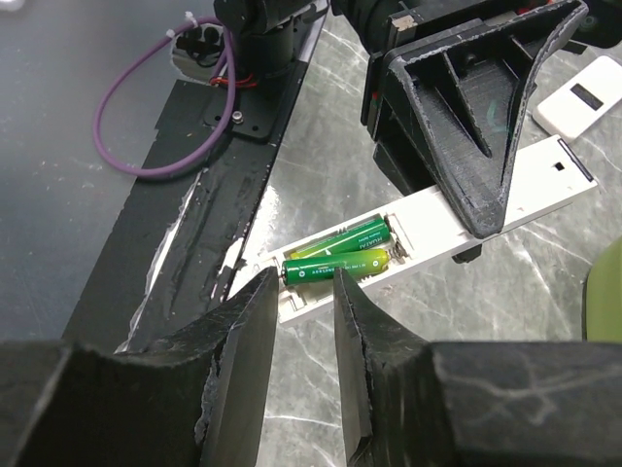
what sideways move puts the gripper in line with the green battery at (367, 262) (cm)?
right: 2.5

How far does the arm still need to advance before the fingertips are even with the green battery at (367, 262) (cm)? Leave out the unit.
0.8

